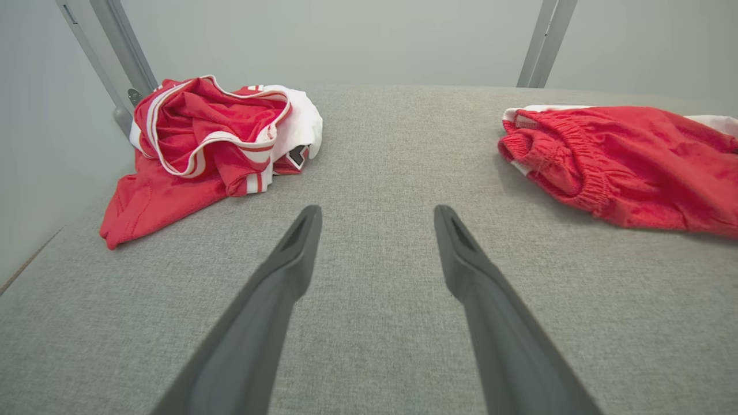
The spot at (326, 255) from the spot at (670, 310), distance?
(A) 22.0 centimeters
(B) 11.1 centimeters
(A) 22.0 centimeters

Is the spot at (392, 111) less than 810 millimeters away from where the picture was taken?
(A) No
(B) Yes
(B) Yes

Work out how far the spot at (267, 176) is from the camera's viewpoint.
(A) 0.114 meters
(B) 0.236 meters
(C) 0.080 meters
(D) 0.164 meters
(B) 0.236 meters

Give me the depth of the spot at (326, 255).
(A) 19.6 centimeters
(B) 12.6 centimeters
(A) 19.6 centimeters

